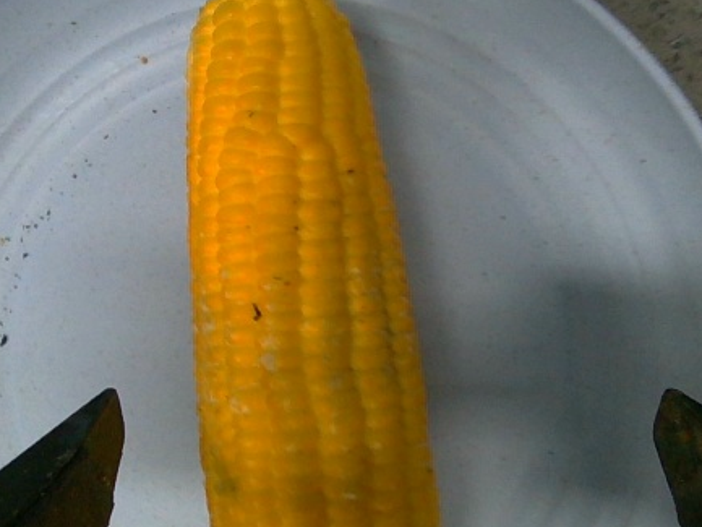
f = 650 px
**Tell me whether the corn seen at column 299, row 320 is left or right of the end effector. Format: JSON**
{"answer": "left"}

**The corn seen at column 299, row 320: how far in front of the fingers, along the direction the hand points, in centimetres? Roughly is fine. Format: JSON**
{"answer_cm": 2}

